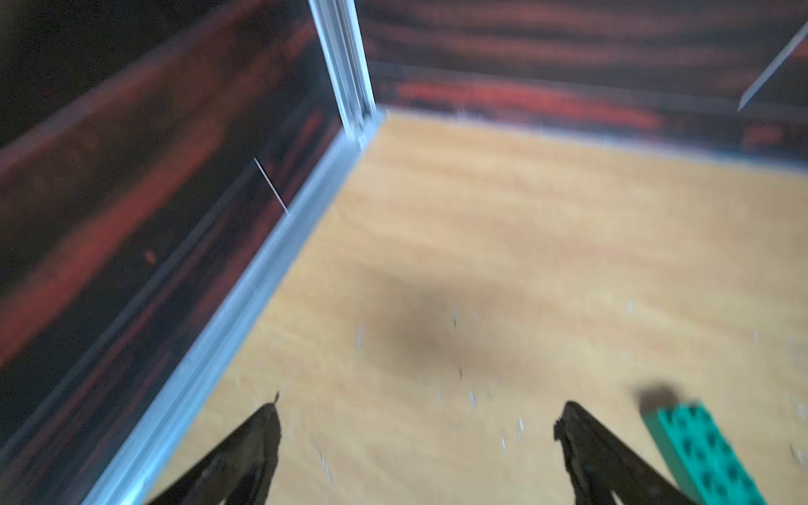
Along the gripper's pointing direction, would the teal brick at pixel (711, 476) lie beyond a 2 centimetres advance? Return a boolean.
True
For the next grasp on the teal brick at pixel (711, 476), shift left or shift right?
Right
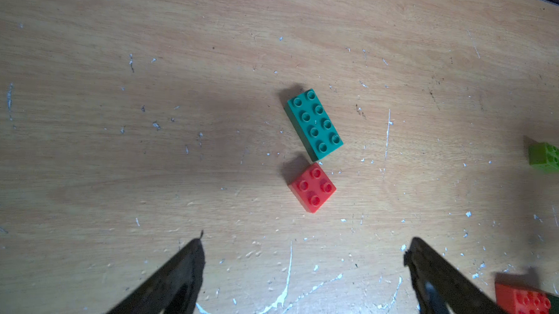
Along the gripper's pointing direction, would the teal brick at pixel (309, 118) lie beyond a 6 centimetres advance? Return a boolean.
True
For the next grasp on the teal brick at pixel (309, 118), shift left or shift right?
Right
